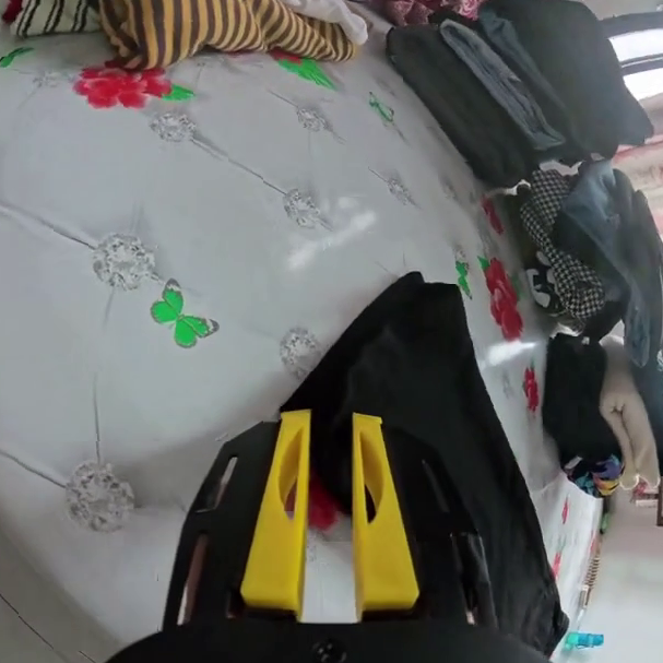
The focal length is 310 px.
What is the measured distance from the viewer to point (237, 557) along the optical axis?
0.186 feet

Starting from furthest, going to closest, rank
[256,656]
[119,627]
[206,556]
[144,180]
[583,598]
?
[583,598], [144,180], [119,627], [206,556], [256,656]

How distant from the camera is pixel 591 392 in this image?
47.9 centimetres

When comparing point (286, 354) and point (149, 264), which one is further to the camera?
point (286, 354)

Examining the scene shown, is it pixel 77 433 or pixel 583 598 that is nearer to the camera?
pixel 77 433

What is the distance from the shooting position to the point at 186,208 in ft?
0.57

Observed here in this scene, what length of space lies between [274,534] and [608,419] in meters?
0.70

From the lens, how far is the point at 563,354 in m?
0.56

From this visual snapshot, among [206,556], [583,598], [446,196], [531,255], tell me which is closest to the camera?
[206,556]

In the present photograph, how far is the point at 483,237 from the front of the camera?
44.7 cm

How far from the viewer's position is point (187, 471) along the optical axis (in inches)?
5.28

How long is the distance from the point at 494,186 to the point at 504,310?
28.3 centimetres

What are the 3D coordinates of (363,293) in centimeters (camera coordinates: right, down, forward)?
(2.5, -3.1, 24.9)

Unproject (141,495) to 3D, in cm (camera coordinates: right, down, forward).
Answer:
(-9.3, 7.2, 11.6)

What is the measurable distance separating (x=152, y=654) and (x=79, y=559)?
11.3cm

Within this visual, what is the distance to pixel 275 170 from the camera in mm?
226

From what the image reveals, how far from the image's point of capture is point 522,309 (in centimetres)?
49.6

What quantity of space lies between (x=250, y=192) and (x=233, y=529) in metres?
0.21

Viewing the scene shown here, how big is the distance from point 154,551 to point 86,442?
0.06 m

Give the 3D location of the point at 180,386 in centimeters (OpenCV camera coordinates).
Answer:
(-7.8, 2.5, 14.6)

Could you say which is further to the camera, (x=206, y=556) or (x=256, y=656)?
(x=206, y=556)

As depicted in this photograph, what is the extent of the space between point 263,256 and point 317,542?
190 mm

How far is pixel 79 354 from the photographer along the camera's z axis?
11.8 centimetres
